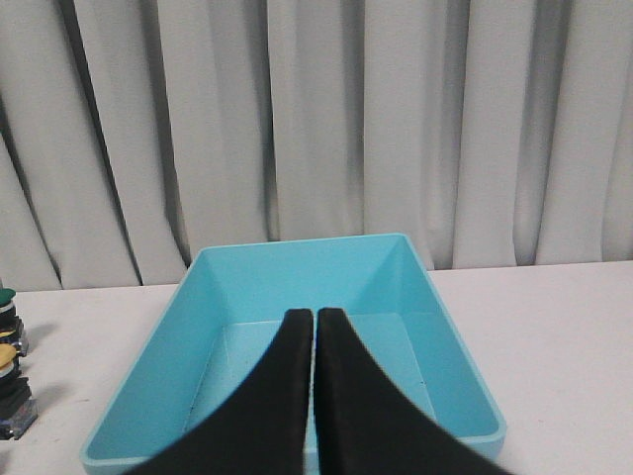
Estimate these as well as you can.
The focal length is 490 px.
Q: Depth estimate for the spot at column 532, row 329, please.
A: Its depth is about 54.8 centimeters.
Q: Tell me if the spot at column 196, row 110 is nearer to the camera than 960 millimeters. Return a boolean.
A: true
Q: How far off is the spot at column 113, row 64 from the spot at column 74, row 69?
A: Somewhere around 6.3 centimeters.
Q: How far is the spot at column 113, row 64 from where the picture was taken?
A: That's 57.8 centimeters.
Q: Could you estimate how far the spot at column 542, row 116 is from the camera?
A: Maybe 61.8 centimeters.
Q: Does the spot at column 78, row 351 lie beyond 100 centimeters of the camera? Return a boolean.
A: false
